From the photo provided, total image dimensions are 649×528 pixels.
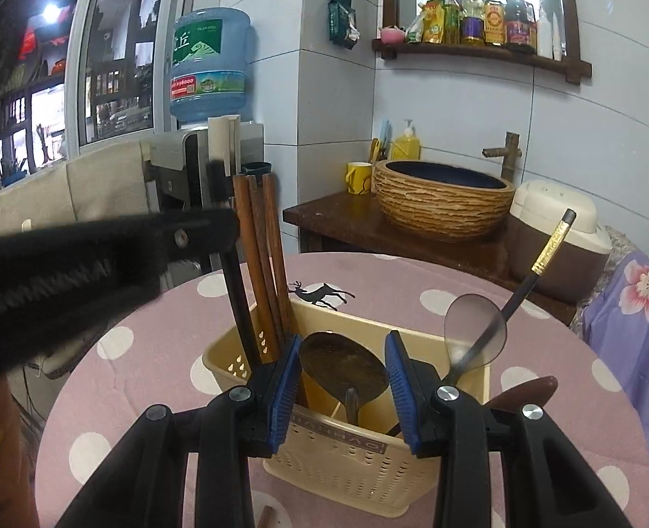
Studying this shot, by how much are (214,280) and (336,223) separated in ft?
1.167

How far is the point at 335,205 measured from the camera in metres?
0.871

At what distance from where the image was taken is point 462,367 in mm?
132

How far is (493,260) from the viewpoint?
0.551m

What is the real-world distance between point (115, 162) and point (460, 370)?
1.122 m

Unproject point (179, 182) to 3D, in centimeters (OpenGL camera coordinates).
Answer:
(-44.1, 24.4, -76.5)

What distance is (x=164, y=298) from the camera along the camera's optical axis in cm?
43.6

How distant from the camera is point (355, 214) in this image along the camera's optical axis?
786 millimetres

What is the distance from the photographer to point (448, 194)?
54.3 cm

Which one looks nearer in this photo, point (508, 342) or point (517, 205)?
point (508, 342)

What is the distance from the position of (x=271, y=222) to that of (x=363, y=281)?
336mm

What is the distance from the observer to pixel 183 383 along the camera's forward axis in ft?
0.952

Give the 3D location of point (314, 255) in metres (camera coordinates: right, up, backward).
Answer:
(-0.020, 0.016, -0.572)

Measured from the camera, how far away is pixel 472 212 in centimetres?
54.8

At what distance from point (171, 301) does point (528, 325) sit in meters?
0.579

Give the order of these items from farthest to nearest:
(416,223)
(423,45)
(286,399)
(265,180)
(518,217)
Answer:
(423,45) > (416,223) > (518,217) > (265,180) > (286,399)

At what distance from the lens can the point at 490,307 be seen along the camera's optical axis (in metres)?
0.119

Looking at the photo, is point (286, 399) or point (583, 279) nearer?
point (286, 399)

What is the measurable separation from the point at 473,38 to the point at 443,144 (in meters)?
0.404

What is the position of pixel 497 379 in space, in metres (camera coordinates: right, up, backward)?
(0.209, -0.142, -0.284)

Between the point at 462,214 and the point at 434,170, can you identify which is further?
the point at 434,170

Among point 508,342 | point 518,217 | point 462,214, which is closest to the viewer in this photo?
point 508,342

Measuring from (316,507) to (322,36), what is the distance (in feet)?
3.371
